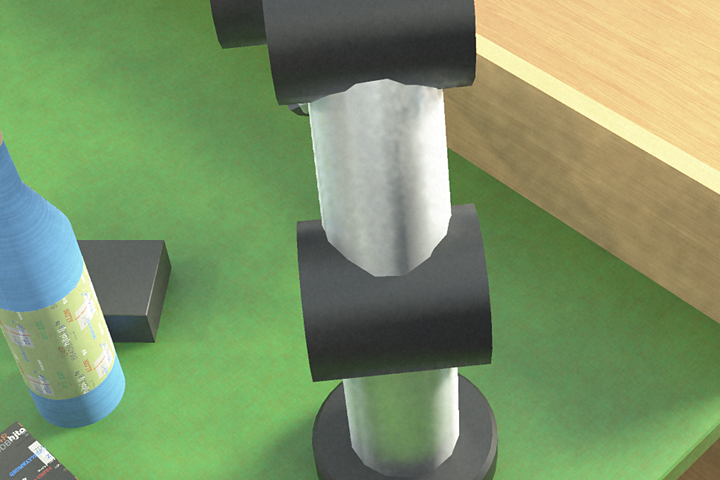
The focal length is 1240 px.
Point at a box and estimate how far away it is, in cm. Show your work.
Location: (128, 285)
Edges: (124, 240), (124, 342)
Size in the image = 342 - 240 = 102 px
Real size ≈ 9.4 cm
Distance = focal length × real size / size in the image = 1240 × 9.4 / 102 = 114.3 cm
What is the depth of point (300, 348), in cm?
105.6
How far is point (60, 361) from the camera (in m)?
0.95
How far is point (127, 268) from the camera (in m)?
1.08
